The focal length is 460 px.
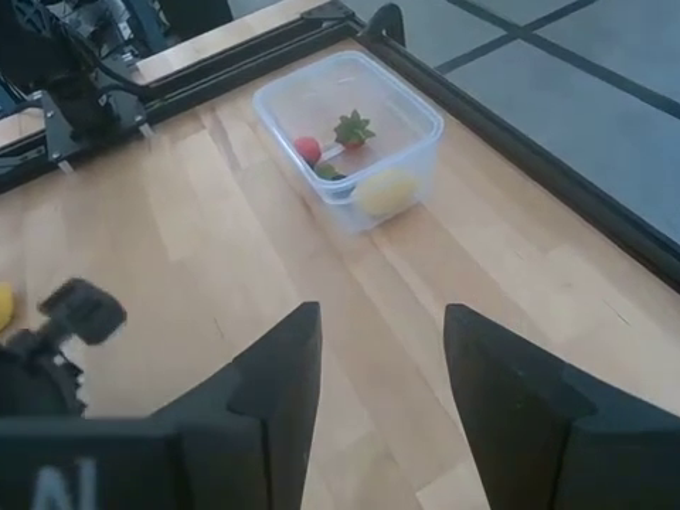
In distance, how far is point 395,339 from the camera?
36.0cm

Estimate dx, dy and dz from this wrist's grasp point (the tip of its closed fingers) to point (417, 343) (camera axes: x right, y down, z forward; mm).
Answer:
(48, 50, 245)

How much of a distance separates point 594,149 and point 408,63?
4.271 ft

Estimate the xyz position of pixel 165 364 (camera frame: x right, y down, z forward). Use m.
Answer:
(-0.146, 0.092, 0.383)

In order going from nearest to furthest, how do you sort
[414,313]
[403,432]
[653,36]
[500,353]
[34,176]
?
[500,353]
[403,432]
[414,313]
[34,176]
[653,36]

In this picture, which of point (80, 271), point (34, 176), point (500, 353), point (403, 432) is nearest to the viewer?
point (500, 353)

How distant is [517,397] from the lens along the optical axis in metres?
0.07

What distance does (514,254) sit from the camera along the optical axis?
15.22 inches

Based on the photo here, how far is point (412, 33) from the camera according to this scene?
2.33 meters

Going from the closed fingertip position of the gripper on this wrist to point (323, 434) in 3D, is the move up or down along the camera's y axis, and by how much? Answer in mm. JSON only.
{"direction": "down", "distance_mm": 108}

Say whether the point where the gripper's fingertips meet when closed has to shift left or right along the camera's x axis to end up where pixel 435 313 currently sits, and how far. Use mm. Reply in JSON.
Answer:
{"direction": "right", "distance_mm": 65}

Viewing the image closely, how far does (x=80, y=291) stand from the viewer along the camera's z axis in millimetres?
307

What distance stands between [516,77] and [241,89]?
1.66m

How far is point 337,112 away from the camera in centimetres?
51.2

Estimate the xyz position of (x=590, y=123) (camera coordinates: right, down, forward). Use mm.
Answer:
(925, -484, 1672)

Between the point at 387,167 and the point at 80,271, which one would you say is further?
the point at 80,271

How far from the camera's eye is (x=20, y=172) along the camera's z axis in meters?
0.57

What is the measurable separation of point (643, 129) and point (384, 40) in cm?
143.1

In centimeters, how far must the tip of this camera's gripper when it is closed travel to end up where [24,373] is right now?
22.5

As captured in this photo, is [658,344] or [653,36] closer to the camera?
[658,344]

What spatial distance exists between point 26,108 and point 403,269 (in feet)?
2.27

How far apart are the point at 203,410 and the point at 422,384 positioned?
294 millimetres

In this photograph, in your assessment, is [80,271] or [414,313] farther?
[80,271]

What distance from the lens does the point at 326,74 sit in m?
0.48

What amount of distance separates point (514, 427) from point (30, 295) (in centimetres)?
51.7

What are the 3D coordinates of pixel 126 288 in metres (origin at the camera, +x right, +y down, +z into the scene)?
(-0.206, 0.032, 0.443)

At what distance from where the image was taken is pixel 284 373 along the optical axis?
0.07m
